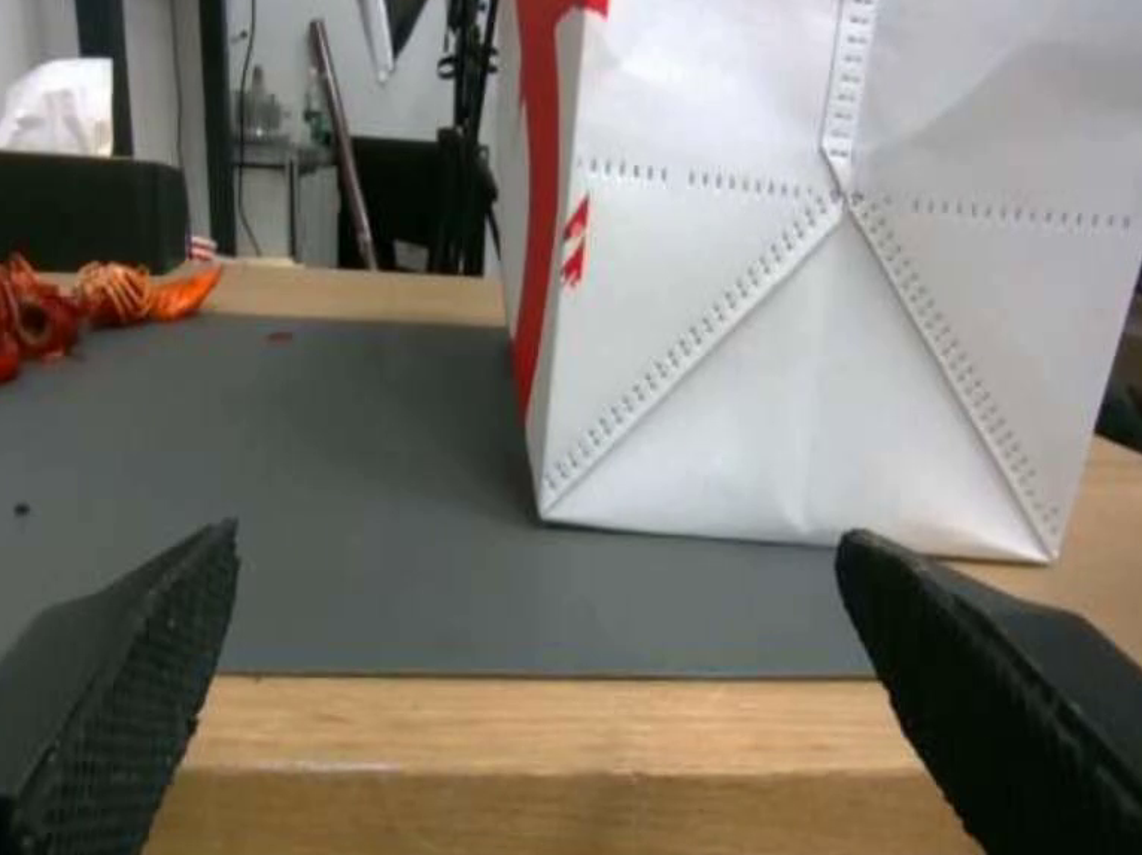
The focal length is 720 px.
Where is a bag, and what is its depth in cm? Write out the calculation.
Position in the image: (828, 273)
Edges: (553, 241), (1138, 271)
Size in pixels = √((1138 - 553)² + (271 - 241)²) = 586 px
True size ≈ 19.5 cm
Depth = focal length · true size / size in pixels = 720 · 19.5 / 586 = 24.0 cm
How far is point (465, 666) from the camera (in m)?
0.191
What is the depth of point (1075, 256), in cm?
23.8
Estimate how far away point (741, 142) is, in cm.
23.0
